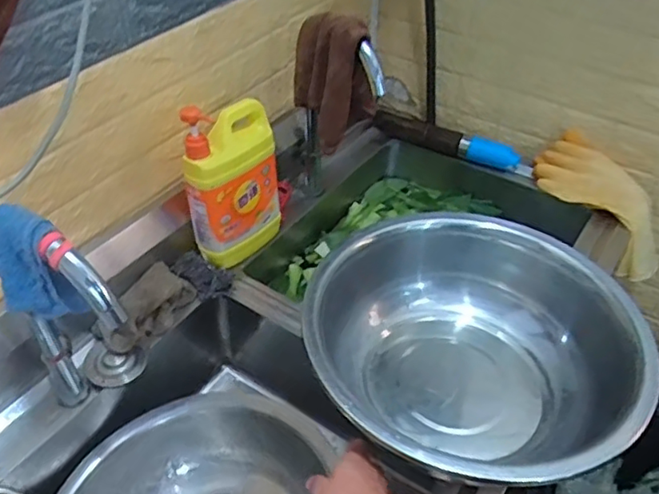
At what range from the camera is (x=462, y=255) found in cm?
82.2

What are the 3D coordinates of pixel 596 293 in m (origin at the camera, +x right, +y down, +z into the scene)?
(0.318, 0.056, 0.745)

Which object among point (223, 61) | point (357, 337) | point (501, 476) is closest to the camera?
point (501, 476)

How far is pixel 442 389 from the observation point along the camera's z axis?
77.0 cm

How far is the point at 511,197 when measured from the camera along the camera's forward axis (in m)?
1.13

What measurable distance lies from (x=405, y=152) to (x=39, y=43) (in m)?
0.74

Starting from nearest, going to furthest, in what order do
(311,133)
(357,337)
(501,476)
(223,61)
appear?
(501,476) < (357,337) < (223,61) < (311,133)

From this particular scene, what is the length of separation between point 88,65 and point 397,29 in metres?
0.66

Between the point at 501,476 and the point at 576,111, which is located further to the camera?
the point at 576,111

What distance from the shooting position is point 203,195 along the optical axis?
32.23 inches

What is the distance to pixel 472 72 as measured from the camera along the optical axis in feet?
3.82

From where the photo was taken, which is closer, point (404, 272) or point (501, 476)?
point (501, 476)

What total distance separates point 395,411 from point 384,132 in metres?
0.64

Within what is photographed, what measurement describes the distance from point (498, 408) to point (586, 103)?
589 mm

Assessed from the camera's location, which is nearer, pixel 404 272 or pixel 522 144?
pixel 404 272

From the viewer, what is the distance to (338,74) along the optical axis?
2.736ft

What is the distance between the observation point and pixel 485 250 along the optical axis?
0.82 meters

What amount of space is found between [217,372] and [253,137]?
0.39 meters

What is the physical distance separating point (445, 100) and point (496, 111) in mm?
100

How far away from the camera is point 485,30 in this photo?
1095 millimetres

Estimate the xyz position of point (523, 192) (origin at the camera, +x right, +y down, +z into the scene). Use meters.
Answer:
(0.348, -0.098, 1.117)

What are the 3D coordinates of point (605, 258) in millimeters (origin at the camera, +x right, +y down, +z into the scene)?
(477, 21, 1083)

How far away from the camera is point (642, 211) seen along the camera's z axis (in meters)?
0.99
